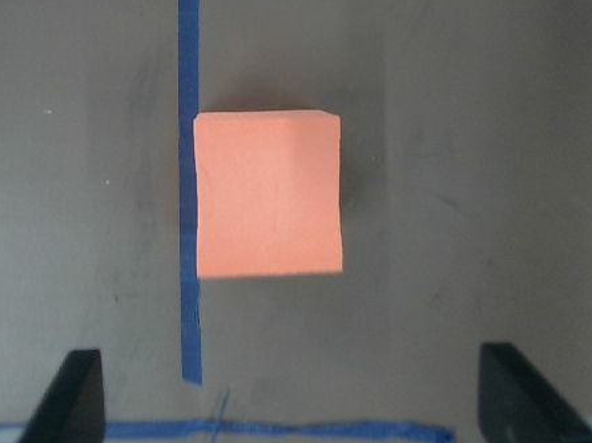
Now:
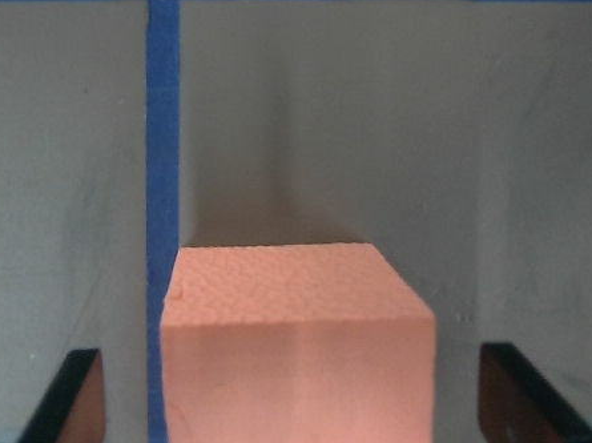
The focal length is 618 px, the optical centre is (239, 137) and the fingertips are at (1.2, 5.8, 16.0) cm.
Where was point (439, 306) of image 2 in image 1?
[362, 151]
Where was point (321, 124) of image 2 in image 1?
[286, 36]
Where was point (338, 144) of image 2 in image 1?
[297, 48]
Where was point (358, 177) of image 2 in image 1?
[310, 69]
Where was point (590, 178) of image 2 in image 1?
[453, 69]
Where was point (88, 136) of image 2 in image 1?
[142, 42]
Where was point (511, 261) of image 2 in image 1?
[406, 122]
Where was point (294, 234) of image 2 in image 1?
[271, 104]
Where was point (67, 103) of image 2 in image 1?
[129, 22]
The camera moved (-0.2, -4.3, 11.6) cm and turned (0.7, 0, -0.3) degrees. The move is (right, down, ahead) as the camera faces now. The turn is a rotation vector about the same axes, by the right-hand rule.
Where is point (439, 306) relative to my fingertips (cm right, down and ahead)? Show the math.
In image 1: (362, 151)
Lens distortion: small
Without the rotation = (362, 151) rotated by (-0.7, 0, 0.3) degrees = (362, 159)
Disparity in y = 159 - 306 = -147 px
Pixels from centre = 159 - 137 = 22 px
Depth = (focal length × move down - pixels from centre × move ahead) / disparity = (618 × (-4.3) - 22 × 11.6) / (-147) = (-2657.4 - 255.2) / (-147) = -2912.6 / (-147) = 19.8 cm
Right of the camera = (x - centre x) × depth / focal length = (439 - 239) × 19.8 / 618 = 6.4 cm
Down from the camera = (y - centre y) × depth / focal length = (306 - 137) × 19.8 / 618 = 5.4 cm
Offset = (right, down, depth) - fingertips = (6.4, 5.4, 19.8) - (1.2, 5.8, 16.0) = (5.2, -0.4, 3.8) cm
Between the fingers? no
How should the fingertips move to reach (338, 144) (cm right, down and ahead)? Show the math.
In image 1: (297, 48)
Lens distortion: small
Without the rotation = (297, 48) rotated by (-0.7, 0, 0.3) degrees = (297, 56)
Disparity in y = 56 - 144 = -88 px
Pixels from centre = 56 - 137 = -81 px
Depth = (focal length × move down - pixels from centre × move ahead) / disparity = (618 × (-4.3) - (-81) × 11.6) / (-88) = (-2657.4 - (-939.6)) / (-88) = -1717.8 / (-88) = 19.5 cm
Right of the camera = (x - centre x) × depth / focal length = (338 - 239) × 19.5 / 618 = 3.1 cm
Down from the camera = (y - centre y) × depth / focal length = (144 - 137) × 19.5 / 618 = 0.2 cm
Offset = (right, down, depth) - fingertips = (3.1, 0.2, 19.5) - (1.2, 5.8, 16.0) = (1.9, -5.6, 3.5) cm
Between the fingers? no
